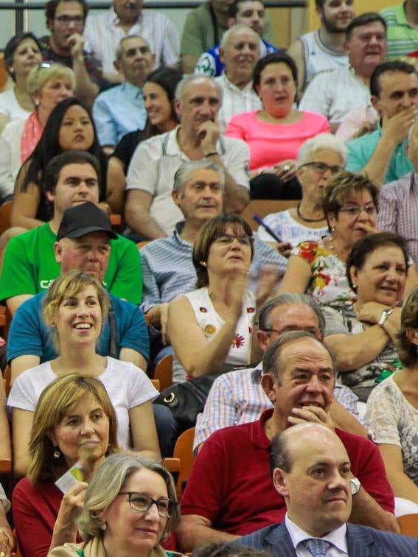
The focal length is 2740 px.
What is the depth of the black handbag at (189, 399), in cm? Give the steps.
Endpoints: (173, 417), (218, 376)
Real size ≈ 19.9 cm
Size in pixels = √((218 − 173)² + (417 − 376)²) = 61 px
Distance = focal length × real size / size in pixels = 2740 × 19.9 / 61 = 893.9 cm
